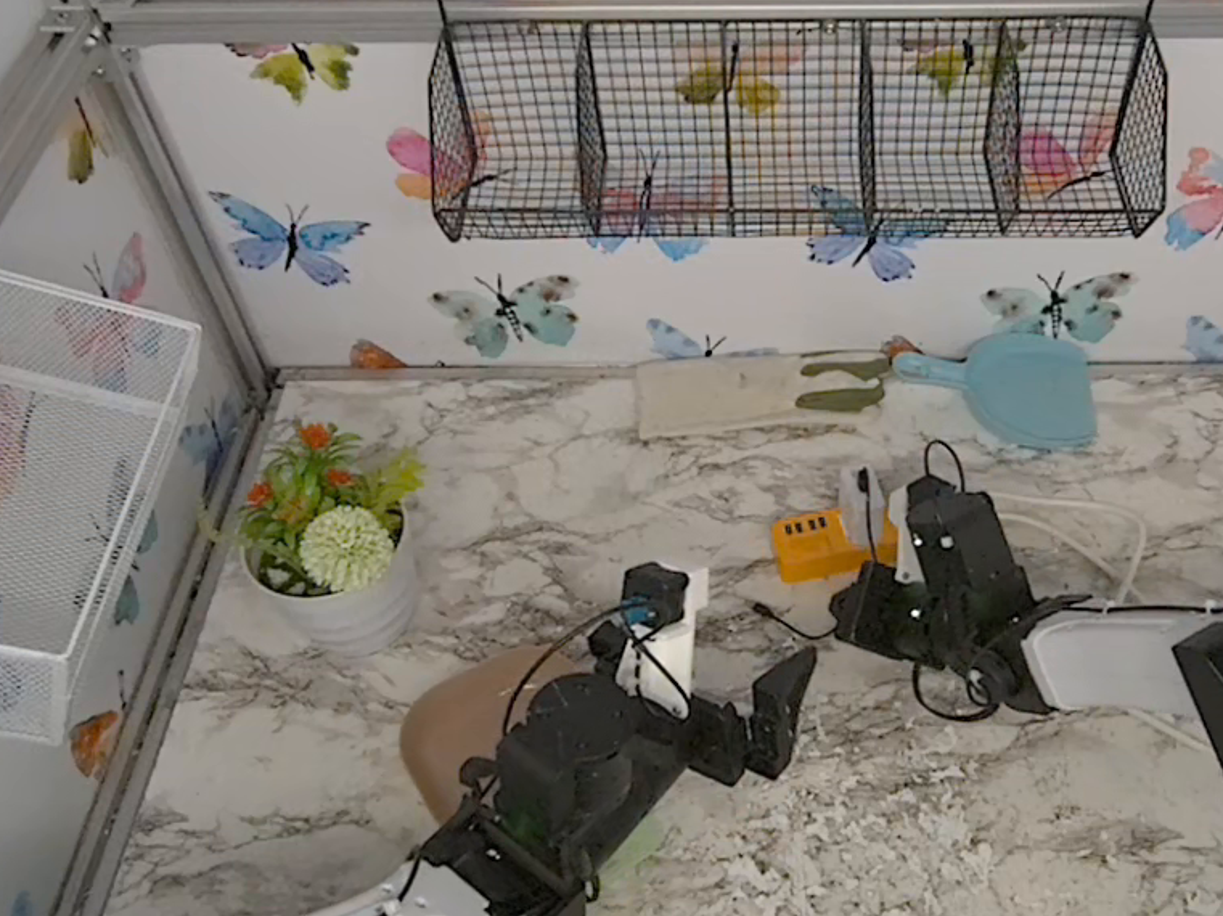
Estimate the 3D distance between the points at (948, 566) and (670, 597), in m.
0.229
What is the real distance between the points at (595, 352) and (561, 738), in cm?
69.0
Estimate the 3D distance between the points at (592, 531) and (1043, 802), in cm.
46.1
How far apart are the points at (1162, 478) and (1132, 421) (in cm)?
7.3
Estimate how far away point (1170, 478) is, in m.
1.154
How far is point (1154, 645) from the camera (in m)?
0.655
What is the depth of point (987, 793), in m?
0.945
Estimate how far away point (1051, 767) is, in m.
0.962
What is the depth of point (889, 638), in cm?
93.1
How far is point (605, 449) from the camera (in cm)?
117.2
